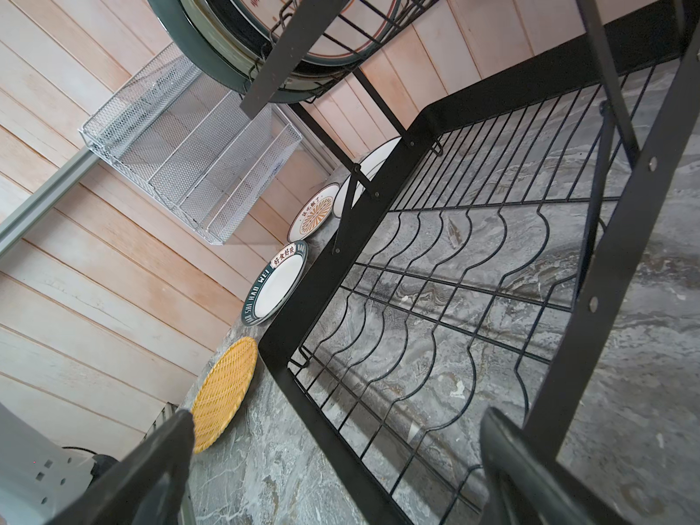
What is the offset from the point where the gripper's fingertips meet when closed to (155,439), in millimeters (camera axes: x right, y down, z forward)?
(-41, -8, -25)

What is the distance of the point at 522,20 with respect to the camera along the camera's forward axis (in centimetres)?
41.8

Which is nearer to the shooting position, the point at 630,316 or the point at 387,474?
the point at 630,316

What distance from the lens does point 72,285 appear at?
577 mm

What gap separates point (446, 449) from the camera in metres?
0.220

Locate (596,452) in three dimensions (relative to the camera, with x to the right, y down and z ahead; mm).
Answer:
(134, 97, 169)

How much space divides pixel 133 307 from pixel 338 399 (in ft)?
1.887

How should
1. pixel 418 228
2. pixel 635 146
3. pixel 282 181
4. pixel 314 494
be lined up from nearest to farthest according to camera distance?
pixel 635 146, pixel 314 494, pixel 418 228, pixel 282 181

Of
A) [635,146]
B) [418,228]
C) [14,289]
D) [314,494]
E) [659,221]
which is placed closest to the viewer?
[635,146]

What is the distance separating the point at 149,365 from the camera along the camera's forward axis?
2.163ft

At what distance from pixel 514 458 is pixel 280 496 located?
0.300 metres

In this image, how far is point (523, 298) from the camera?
0.244 metres

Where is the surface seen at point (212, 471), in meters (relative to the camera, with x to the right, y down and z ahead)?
(-0.189, 0.268, 0.396)

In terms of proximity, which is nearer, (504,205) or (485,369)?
(485,369)

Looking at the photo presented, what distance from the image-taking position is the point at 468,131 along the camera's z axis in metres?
0.463

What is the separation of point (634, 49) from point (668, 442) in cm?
31.2

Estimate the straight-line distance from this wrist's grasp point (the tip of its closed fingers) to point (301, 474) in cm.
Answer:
25.3

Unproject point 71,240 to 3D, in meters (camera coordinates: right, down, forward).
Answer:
(-0.576, -0.043, 0.574)

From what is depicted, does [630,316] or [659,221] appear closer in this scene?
[630,316]

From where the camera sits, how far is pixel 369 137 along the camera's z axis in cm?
73.9

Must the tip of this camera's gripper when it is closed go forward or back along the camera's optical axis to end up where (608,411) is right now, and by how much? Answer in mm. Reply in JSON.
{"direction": "forward", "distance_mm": 81}

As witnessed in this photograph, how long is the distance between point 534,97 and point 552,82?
0.069 ft

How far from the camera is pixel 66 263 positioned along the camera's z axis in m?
0.571

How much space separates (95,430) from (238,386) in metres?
0.419

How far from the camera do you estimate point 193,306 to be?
70.9 centimetres

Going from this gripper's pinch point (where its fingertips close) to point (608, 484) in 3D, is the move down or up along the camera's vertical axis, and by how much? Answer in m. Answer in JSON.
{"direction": "down", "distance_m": 0.057}

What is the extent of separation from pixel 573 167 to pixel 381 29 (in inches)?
8.41
